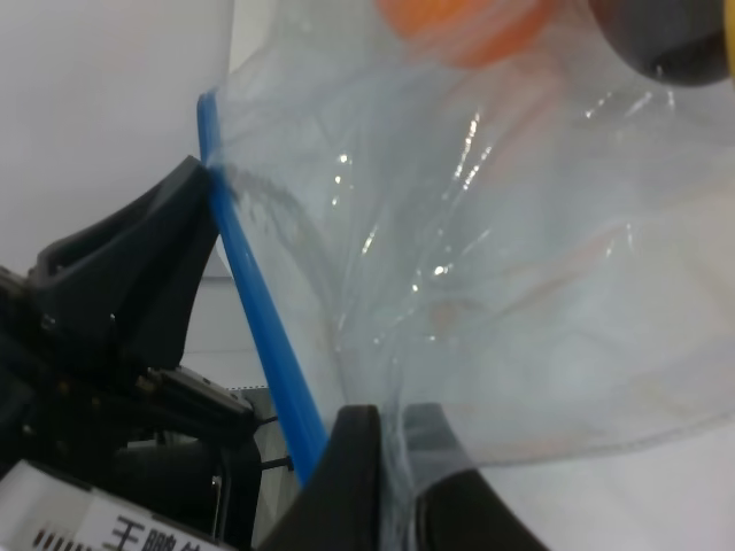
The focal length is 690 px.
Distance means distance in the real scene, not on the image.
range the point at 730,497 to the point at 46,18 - 0.939 m
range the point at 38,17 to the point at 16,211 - 0.267 m
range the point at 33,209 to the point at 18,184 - 0.041 m
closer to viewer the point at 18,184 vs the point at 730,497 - The point at 730,497
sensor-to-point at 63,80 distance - 0.888 m
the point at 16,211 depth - 0.964 m
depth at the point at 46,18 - 0.848 m
